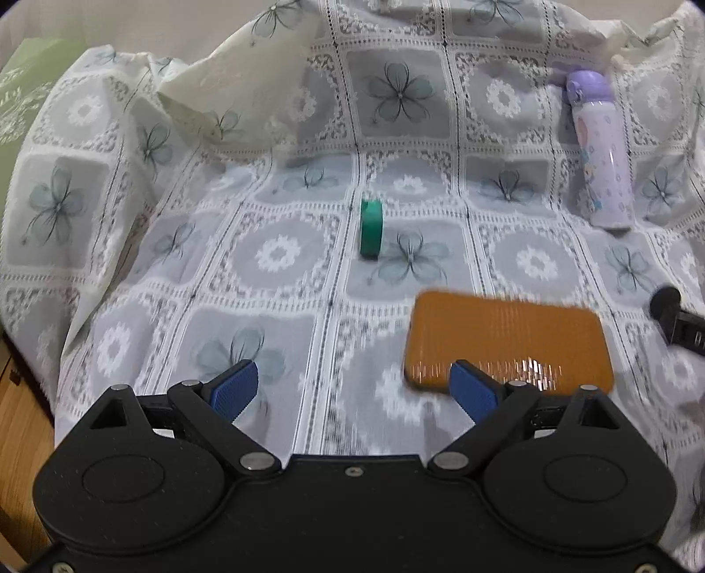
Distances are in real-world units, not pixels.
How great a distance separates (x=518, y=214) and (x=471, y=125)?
0.11 metres

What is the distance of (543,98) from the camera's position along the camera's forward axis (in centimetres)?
29.2

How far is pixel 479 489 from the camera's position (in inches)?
2.02

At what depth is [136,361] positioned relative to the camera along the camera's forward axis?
21.4cm

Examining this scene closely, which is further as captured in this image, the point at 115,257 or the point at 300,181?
the point at 300,181

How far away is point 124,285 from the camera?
0.879ft

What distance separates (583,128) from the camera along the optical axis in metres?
0.28

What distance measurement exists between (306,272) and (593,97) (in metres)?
0.37

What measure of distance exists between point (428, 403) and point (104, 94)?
44.6cm

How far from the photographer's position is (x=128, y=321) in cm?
23.6

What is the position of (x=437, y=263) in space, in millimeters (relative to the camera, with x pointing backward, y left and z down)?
(-285, -72, -22)

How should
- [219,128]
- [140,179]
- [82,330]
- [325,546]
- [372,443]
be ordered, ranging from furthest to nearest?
[219,128]
[140,179]
[82,330]
[372,443]
[325,546]

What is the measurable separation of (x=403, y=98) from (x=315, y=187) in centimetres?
14.7

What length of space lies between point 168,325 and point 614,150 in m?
0.48

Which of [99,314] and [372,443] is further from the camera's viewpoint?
[99,314]

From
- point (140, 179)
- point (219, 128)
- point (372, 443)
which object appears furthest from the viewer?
point (219, 128)

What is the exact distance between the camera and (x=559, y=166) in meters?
0.33

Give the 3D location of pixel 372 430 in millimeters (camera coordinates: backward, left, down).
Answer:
(-183, -10, 84)

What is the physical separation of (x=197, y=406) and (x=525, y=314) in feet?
0.70

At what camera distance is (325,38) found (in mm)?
277

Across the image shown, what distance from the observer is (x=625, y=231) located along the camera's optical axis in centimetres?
29.4

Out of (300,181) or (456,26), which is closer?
(456,26)

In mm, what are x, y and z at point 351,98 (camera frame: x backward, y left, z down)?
(-330, 4, -215)
